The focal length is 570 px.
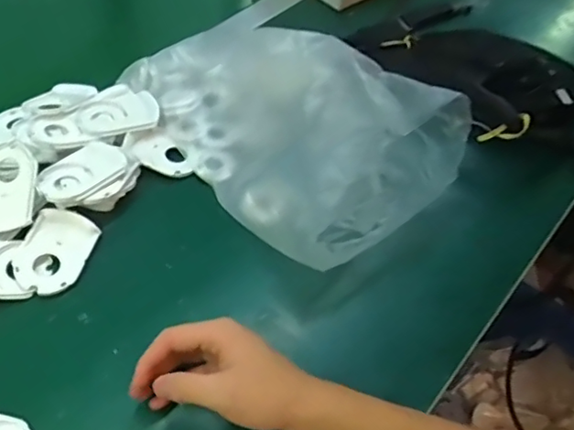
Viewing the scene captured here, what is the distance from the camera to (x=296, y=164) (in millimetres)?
514

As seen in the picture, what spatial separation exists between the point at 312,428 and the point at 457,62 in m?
0.462

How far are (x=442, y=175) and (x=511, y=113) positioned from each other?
110mm

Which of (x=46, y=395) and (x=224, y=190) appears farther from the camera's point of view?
(x=224, y=190)

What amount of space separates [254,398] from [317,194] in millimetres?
178

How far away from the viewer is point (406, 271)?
0.526 metres

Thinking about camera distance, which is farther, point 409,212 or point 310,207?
point 409,212

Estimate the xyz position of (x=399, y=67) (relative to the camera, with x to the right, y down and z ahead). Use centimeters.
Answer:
(13.6, -17.9, 69.1)

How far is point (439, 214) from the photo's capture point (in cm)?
57.2

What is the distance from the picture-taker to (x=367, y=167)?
1.667ft

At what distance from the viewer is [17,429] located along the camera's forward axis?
0.410 metres

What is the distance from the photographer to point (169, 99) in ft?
2.039

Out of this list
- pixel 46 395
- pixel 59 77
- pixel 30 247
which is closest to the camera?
pixel 46 395

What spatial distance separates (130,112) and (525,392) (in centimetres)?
98.1

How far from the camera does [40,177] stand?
1.771 ft

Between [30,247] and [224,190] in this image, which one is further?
[224,190]

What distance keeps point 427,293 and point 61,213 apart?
346mm

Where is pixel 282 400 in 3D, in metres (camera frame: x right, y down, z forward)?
(-0.003, 0.127, 0.388)

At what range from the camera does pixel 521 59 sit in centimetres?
65.9

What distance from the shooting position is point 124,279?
50.7 centimetres

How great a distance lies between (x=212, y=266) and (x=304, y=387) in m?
0.162

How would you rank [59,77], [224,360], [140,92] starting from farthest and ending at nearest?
[59,77] → [140,92] → [224,360]

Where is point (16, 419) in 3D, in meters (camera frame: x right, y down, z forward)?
(-0.202, 0.153, 0.414)
